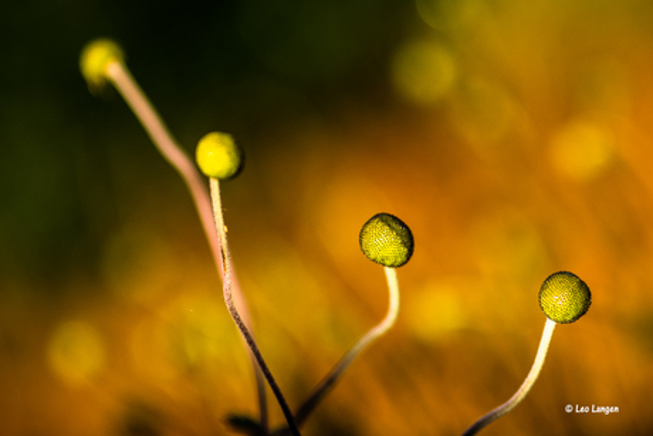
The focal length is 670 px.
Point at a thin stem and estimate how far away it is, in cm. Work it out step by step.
Location: (189, 181)
Endpoints: (118, 61), (266, 428)
Apparent size = sqrt((266 - 118)^2 + (428 - 61)^2) = 396 px
True size: about 8.2 cm
Depth = focal length * true size / apparent size = 670 * 8.2 / 396 = 13.9 cm
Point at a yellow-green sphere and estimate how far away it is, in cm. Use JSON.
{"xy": [386, 240], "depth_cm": 10.4}
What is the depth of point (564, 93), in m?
0.20
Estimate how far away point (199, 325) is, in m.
0.19
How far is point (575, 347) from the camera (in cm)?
16.8
